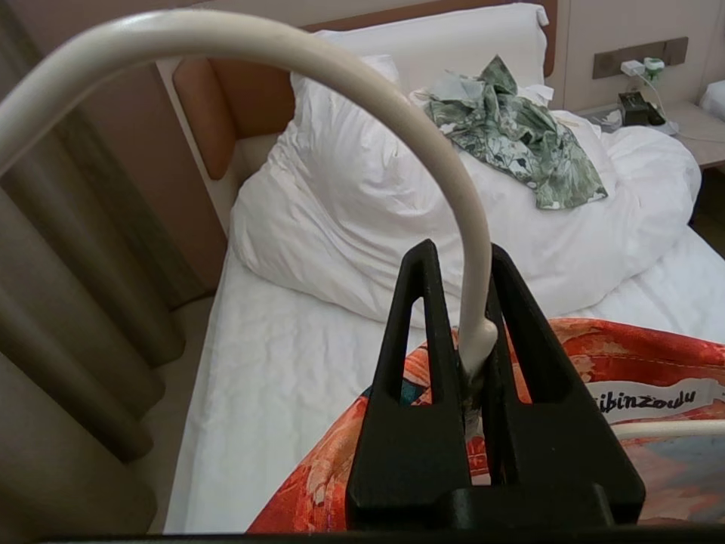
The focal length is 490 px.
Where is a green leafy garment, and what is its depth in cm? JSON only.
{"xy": [505, 129], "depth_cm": 95.6}
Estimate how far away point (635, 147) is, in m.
1.253
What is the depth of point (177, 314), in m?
2.131
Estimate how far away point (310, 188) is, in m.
1.108
